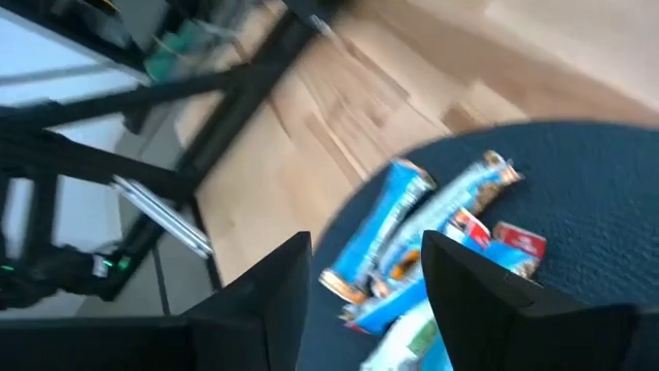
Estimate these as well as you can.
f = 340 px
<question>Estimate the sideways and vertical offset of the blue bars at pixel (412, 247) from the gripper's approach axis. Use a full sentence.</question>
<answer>In the tool frame, pointing the fingers straight at the blue bars at pixel (412, 247) calls for a shift of 4.6 cm to the right and 7.2 cm down.</answer>
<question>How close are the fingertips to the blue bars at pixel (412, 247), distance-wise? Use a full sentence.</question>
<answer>Measured from the fingertips, the blue bars at pixel (412, 247) are 14.6 cm away.</answer>
